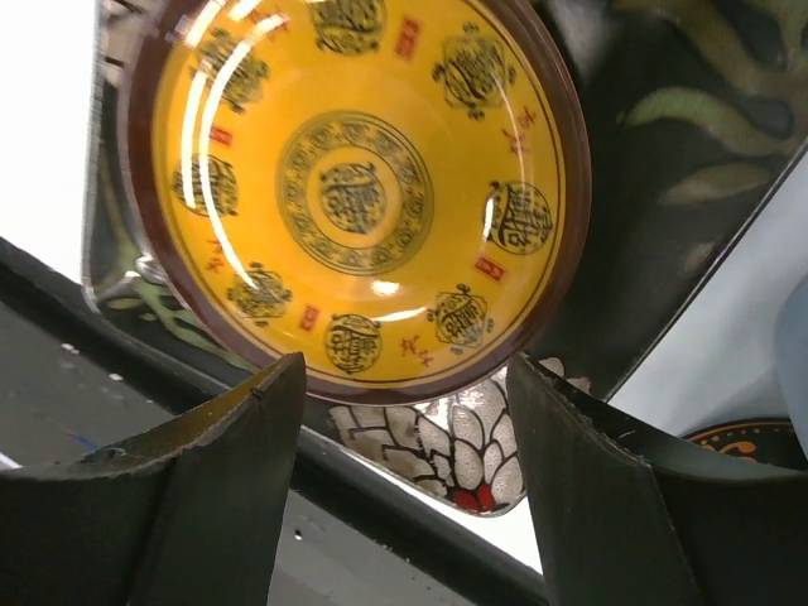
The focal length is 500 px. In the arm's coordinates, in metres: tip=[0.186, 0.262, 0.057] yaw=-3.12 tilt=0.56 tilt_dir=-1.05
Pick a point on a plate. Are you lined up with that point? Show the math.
Plate: pixel (357, 173)
Spot straight below the gripper: (428, 316)
Offset right in the picture: about -0.025 m
Offset up in the picture: about 0.048 m
Picture right, in the arm's axes = (cos(yaw), sin(yaw)) = (cos(-3.12), sin(-3.12)) = (-1.000, -0.022)
Picture up, in the arm's axes = (-sin(yaw), cos(yaw)) = (0.022, -1.000)
Move = offset right * picture right + offset up * picture up = -0.025 * (-1.000, -0.022) + 0.048 * (0.022, -1.000) = (0.026, -0.047) m
New position = tip + move = (0.186, 0.262) + (0.026, -0.047) = (0.212, 0.215) m
Length of the move = sqrt(0.026^2 + (-0.047)^2) = 0.054 m
Lined up (within 0.02 m)? 0.054 >= 0.02, so no
